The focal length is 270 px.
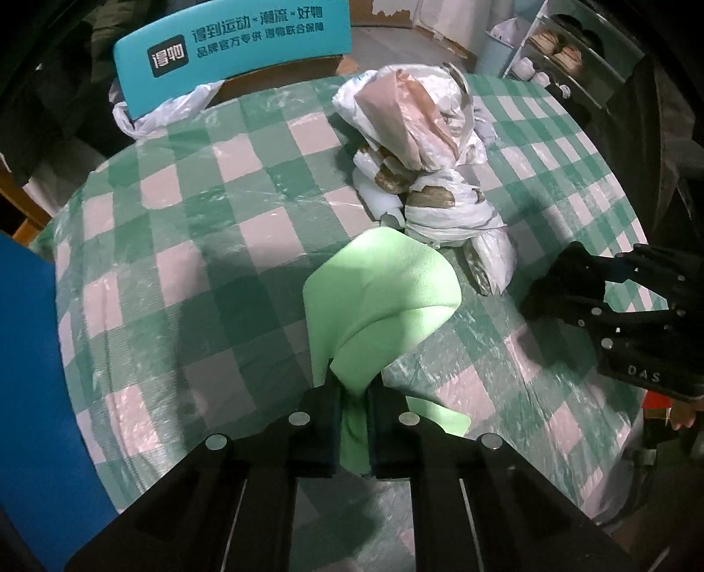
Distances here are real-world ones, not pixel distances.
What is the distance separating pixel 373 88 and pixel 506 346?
0.166 meters

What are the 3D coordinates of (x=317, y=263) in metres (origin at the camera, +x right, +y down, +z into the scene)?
(-0.019, -0.018, 0.149)

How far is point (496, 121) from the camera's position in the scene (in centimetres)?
20.6

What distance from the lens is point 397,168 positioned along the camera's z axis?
131 millimetres

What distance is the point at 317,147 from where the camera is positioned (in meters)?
0.166

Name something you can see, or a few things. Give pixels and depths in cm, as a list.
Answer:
- counter (185, 246): 13.5 cm
- green cloth (387, 299): 11.0 cm

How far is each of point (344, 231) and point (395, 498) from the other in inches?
6.20

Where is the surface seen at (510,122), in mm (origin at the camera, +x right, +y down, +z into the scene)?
(173, -188, 209)

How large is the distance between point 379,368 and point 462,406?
7.7cm

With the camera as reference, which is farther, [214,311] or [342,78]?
[342,78]

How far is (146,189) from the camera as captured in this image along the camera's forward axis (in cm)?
13.5

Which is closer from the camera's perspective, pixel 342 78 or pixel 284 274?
pixel 284 274

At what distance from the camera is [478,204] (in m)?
0.125

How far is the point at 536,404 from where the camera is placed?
5.47 inches

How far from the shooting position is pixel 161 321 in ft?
0.394

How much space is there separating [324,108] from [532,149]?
21.7cm

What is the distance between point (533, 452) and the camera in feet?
0.411

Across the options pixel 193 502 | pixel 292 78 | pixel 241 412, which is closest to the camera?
pixel 193 502
